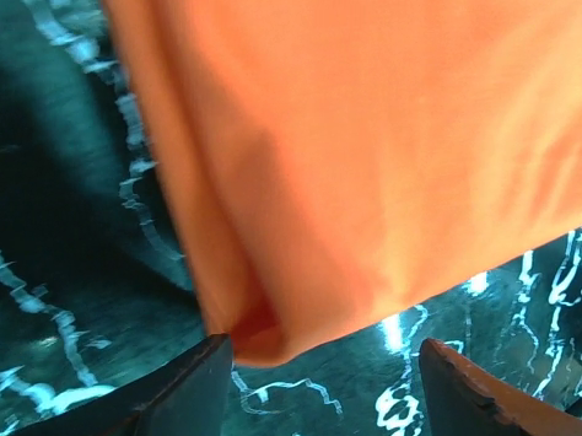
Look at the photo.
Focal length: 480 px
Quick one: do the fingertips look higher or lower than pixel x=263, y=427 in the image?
higher
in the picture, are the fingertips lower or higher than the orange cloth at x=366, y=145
lower
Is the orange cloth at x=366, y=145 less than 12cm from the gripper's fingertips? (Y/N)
Y
